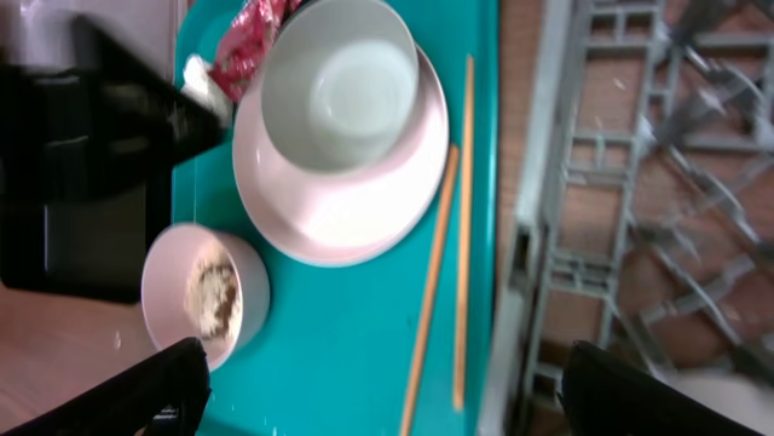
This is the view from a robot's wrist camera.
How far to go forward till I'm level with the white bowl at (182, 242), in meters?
Approx. 0.227 m.
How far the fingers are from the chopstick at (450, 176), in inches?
Approx. 7.7 in.
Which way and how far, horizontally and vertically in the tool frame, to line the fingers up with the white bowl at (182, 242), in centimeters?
Left: 17.7 cm, down: 9.1 cm.
